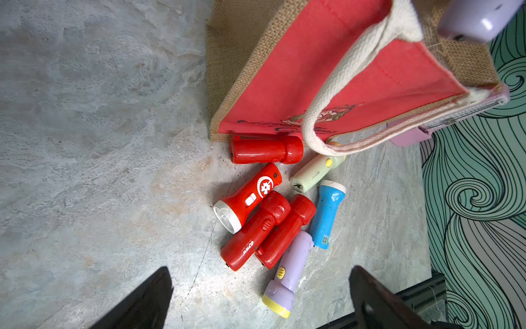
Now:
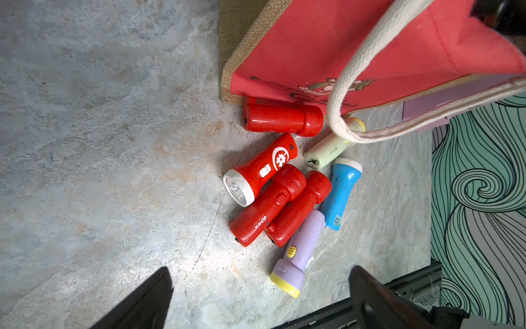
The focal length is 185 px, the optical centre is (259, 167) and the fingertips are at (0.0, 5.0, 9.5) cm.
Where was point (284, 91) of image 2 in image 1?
[268, 127]
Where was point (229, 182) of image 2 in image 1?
[218, 212]
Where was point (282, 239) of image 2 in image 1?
[271, 261]
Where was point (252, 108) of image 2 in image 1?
[237, 144]
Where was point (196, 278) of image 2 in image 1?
[191, 303]
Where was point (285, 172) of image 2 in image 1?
[270, 198]
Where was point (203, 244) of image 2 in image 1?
[197, 270]
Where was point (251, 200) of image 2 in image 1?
[238, 228]
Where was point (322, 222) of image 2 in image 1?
[309, 243]
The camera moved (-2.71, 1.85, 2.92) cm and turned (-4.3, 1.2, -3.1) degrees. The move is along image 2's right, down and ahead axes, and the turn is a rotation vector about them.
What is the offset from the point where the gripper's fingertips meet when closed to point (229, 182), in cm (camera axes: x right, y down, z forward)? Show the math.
Match in image 1: (218, 212)
Lens distortion: small
With the camera's turn undone = (218, 212) rotated by (4.3, -1.2, 3.1) degrees = (213, 195)
Shift in x = 213 - 229 = -16 px
Pixels from centre = 213 - 259 = -46 px
Depth = (focal length * move right - pixels from centre * move ahead) / shift = (185 * (-2.71) - (-46) * 2.92) / (-16) = (-501.35 - (-134.32)) / (-16) = -367.03 / (-16) = 22.9 cm
Right of the camera ~ -3.7 cm
Down from the camera ~ 1.7 cm
Offset = (right, down, depth) - fingertips = (-3.7, 1.7, 22.9) - (0.0, 5.0, 9.5) = (-3.7, -3.3, 13.4) cm
Would closing now pinch that exact spot? no
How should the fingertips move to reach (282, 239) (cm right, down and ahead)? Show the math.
Match in image 1: (271, 261)
Lens distortion: small
With the camera's turn undone = (271, 261) rotated by (4.3, -1.2, 3.1) degrees = (262, 244)
Shift in x = 262 - 282 = -20 px
Pixels from centre = 262 - 259 = 3 px
Depth = (focal length * move right - pixels from centre * move ahead) / shift = (185 * (-2.71) - 3 * 2.92) / (-20) = (-501.35 - 8.76) / (-20) = -510.11 / (-20) = 25.5 cm
Right of the camera ~ 3.2 cm
Down from the camera ~ 9.2 cm
Offset = (right, down, depth) - fingertips = (3.2, 9.2, 25.5) - (0.0, 5.0, 9.5) = (3.2, 4.2, 16.0) cm
Would closing now pinch that exact spot? no
